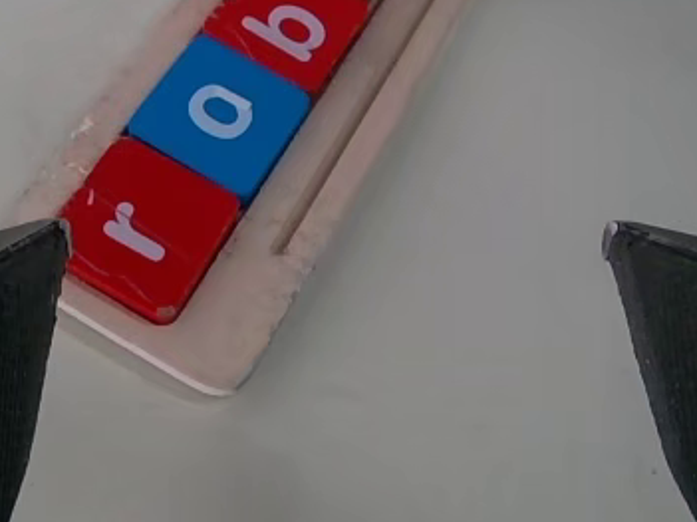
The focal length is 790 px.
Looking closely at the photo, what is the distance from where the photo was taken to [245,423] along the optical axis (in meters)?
0.161

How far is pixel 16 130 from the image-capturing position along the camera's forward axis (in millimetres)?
172

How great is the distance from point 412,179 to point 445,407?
5.5 centimetres

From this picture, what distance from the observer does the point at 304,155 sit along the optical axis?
182 mm

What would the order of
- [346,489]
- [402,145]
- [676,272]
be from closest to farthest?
[676,272]
[346,489]
[402,145]

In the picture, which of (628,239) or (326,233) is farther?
(326,233)

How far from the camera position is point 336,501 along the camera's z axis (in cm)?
15.9

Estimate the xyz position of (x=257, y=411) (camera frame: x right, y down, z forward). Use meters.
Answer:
(-0.019, 0.031, 0.163)

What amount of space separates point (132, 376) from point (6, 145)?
0.201 ft

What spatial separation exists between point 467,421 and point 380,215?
5.0 cm

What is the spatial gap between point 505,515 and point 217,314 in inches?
2.77

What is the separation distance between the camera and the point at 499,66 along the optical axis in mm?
210

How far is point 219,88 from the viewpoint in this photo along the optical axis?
0.177 meters

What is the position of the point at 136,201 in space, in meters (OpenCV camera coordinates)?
(-0.045, -0.013, 0.162)

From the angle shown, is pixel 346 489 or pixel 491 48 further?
pixel 491 48

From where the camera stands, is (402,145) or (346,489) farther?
(402,145)

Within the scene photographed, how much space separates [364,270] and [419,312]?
1.5 cm

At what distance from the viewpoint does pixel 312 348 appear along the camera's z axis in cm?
17.1

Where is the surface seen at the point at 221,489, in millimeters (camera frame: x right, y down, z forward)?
(-25, 44, 155)

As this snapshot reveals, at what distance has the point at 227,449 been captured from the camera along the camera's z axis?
15.8 cm

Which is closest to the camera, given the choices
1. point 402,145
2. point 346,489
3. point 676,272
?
point 676,272

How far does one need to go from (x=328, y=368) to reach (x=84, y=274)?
5.5 centimetres

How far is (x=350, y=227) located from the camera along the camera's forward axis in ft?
0.601
